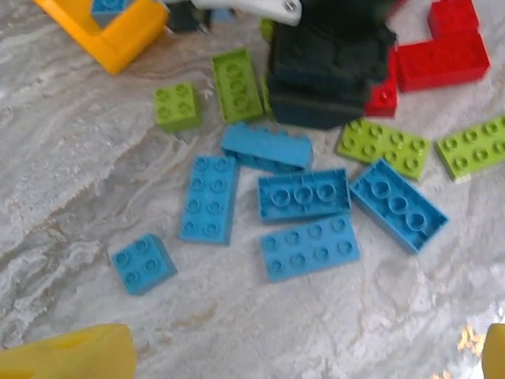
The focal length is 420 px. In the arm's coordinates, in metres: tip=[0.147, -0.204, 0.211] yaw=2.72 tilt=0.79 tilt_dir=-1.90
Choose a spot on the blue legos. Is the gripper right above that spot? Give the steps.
Blue legos: at (307, 244)
Spot straight below the gripper: (337, 342)
Gap right in the picture ≈ -0.017 m
Gap up in the picture ≈ 0.063 m
Picture right, in the arm's axes = (cos(yaw), sin(yaw)) = (cos(2.72), sin(2.72)) = (-0.912, 0.409)
Picture up, in the arm's axes = (-sin(yaw), cos(yaw)) = (-0.409, -0.912)
Move = gap right × picture right + gap up × picture up = -0.017 × (-0.912, 0.409) + 0.063 × (-0.409, -0.912) = (-0.010, -0.064) m
New position = tip + move = (0.147, -0.204) + (-0.010, -0.064) = (0.137, -0.268) m
Length of the move = √((-0.010)² + (-0.064)²) = 0.065 m
Lined up (within 0.02 m)? 0.065 ≥ 0.02, so no
